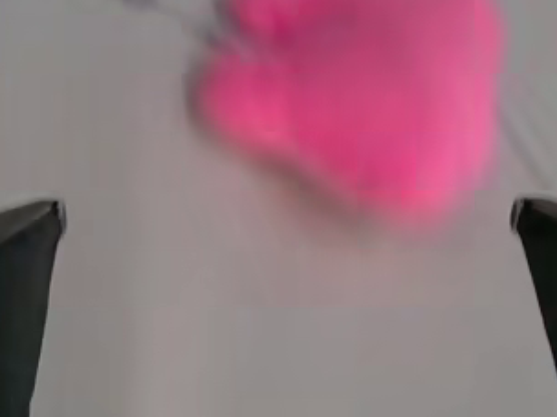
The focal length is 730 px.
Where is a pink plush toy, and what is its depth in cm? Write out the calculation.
Position in the image: (356, 77)
Edge pixels: (239, 35), (495, 113)
Apparent size = sqrt((495 - 239)^2 + (113 - 35)^2) = 268 px
Real size: about 8.5 cm
Distance = focal length * real size / apparent size = 730 * 8.5 / 268 = 23.2 cm
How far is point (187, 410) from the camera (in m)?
0.20
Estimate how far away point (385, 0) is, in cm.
22.3
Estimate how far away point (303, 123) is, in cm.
21.4
